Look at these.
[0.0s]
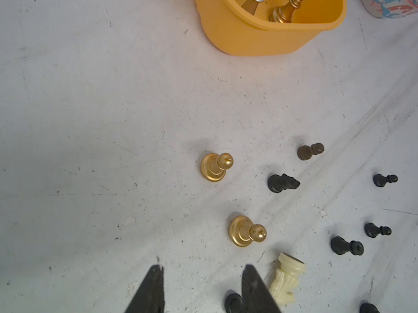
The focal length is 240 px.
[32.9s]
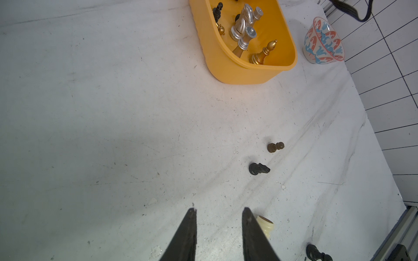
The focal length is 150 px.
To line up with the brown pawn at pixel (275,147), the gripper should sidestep right.
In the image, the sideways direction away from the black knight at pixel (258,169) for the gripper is left.
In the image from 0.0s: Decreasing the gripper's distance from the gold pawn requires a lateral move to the right.
